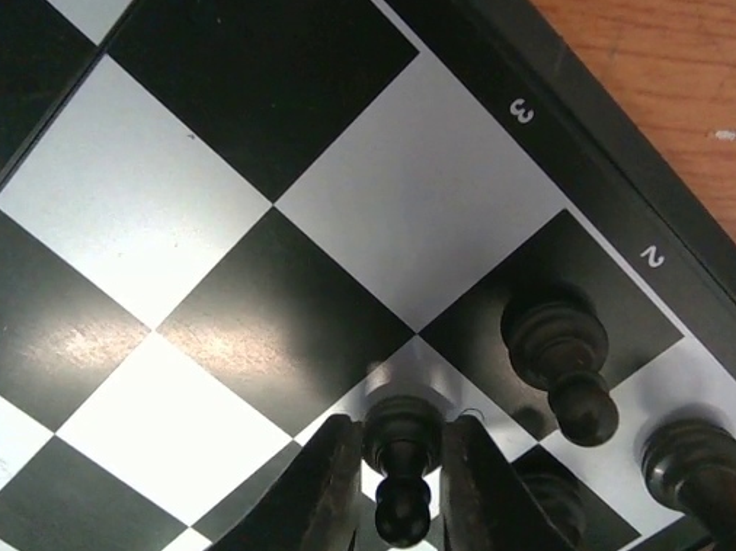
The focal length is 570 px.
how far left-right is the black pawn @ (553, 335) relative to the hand Right 2.2 cm
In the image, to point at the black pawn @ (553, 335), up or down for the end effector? Up
